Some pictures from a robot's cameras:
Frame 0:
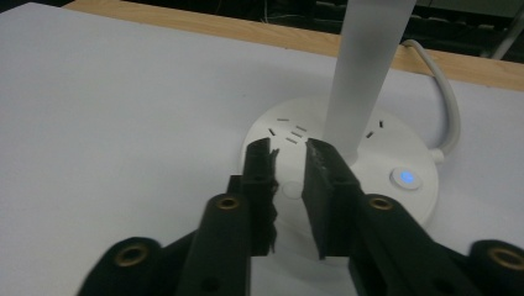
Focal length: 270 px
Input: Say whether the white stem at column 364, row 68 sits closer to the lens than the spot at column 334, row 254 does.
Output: No
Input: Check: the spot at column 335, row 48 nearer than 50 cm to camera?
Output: Yes
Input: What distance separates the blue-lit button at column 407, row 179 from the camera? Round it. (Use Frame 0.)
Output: Roughly 15 cm
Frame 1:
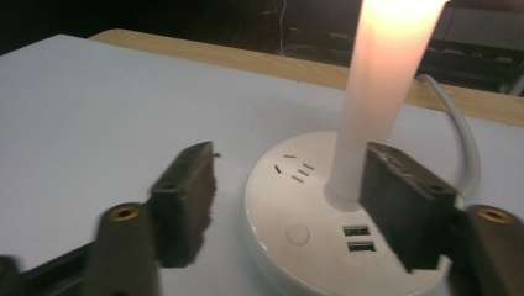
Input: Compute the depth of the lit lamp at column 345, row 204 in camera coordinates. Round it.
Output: Roughly 14 cm
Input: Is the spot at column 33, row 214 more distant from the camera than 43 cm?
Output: No
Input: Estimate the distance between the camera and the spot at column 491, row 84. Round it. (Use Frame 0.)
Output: Roughly 29 cm
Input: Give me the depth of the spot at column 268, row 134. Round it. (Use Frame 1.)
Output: Roughly 24 cm
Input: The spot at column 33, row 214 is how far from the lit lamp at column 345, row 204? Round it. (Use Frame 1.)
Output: Roughly 20 cm
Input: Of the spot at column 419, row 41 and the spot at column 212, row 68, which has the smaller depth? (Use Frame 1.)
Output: The spot at column 419, row 41
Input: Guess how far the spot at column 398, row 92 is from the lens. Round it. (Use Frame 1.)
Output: Roughly 10 cm
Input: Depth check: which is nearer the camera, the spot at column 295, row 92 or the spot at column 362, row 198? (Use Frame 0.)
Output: The spot at column 362, row 198
